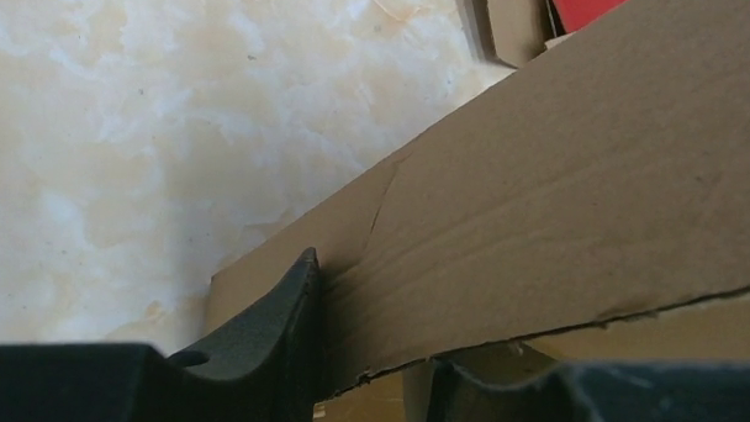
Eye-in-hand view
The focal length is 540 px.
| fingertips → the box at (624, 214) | 0.080 m |
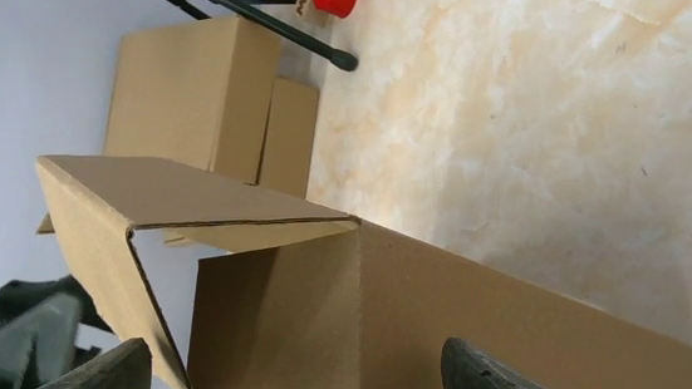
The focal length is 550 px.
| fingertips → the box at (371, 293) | 0.026 m |
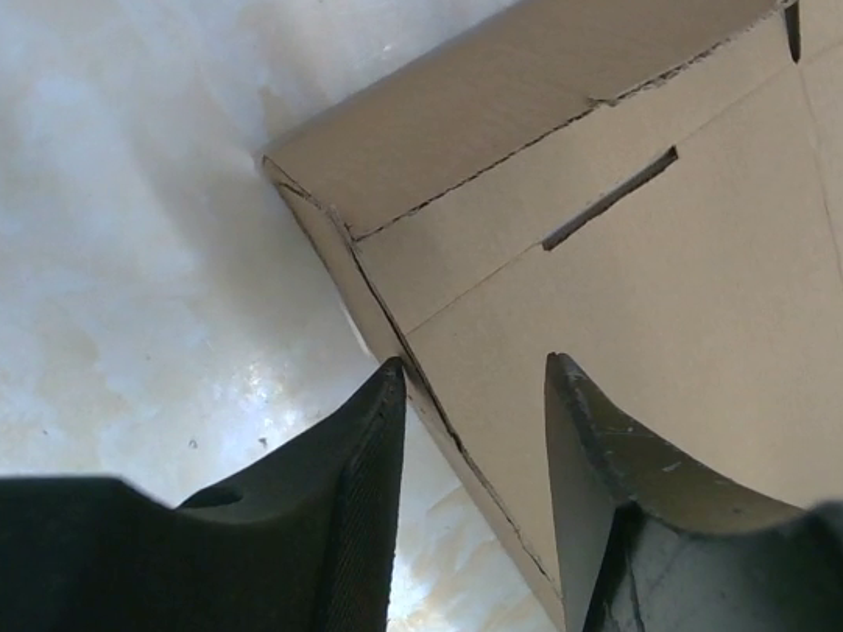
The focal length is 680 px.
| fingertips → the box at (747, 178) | 0.148 m |
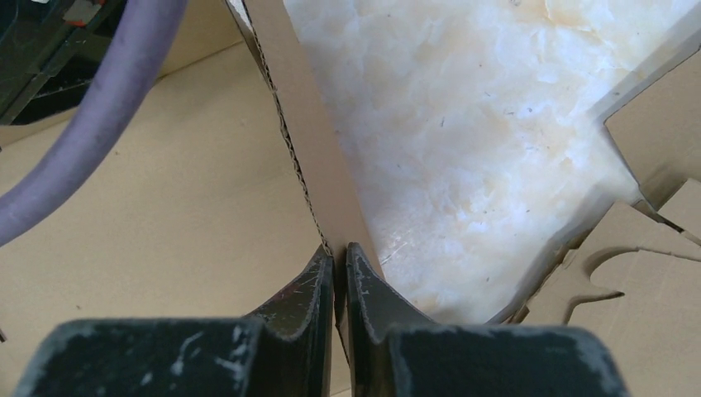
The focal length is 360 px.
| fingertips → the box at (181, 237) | 0.154 m |
